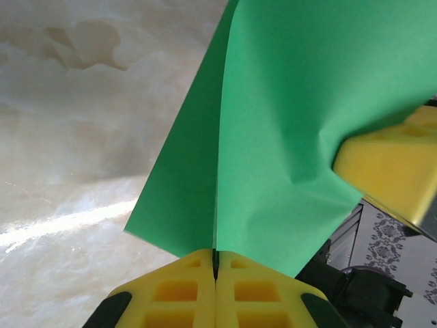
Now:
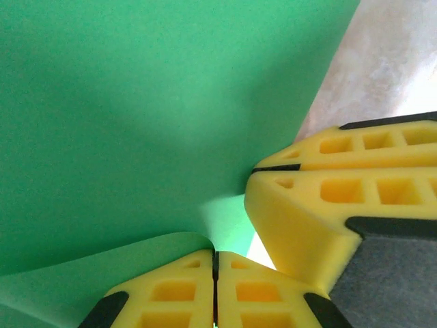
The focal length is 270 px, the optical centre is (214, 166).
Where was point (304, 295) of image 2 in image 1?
on the gripper
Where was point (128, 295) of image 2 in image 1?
on the gripper
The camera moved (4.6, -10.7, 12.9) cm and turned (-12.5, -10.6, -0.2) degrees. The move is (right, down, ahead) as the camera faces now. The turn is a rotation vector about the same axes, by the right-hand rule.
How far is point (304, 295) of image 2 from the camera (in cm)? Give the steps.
In image 1: it moves with the camera, so can't triangulate
Depth ~ 6.2 cm
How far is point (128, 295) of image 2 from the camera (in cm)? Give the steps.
In image 1: it moves with the camera, so can't triangulate
Depth ~ 6.2 cm
